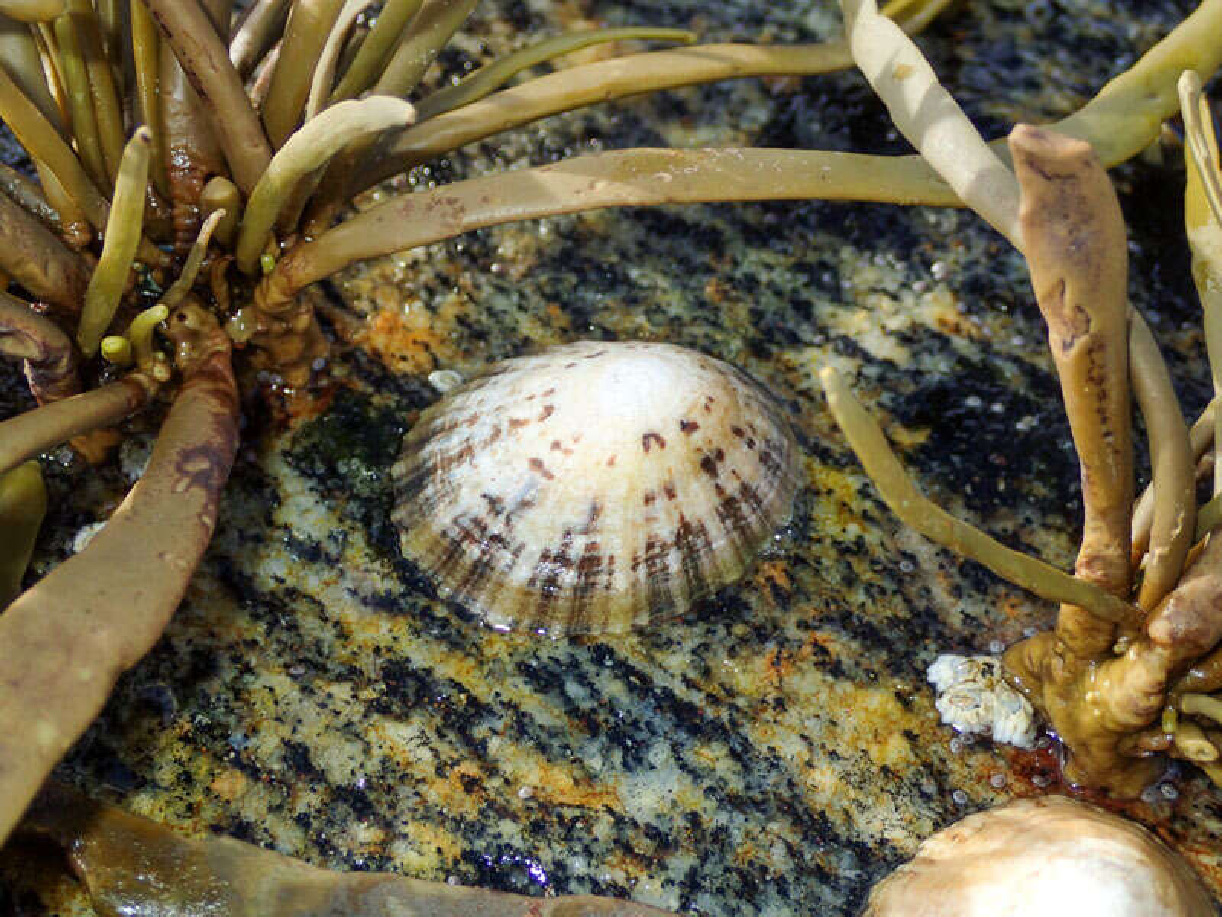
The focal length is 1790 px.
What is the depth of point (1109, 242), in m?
0.135
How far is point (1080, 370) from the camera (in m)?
0.142
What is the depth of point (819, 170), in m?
0.175
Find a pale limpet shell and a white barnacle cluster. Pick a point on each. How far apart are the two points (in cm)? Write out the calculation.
Pale limpet shell: at (593, 485), depth ≈ 17.5 cm
White barnacle cluster: at (981, 699), depth ≈ 17.1 cm
Gap across the image ≈ 4.2 cm
Depth gap = 17.5 − 17.1 = 0.4 cm
Total distance = √(gap across the image² + depth gap²) = √(4.2² + 0.4²) = 4.2 cm
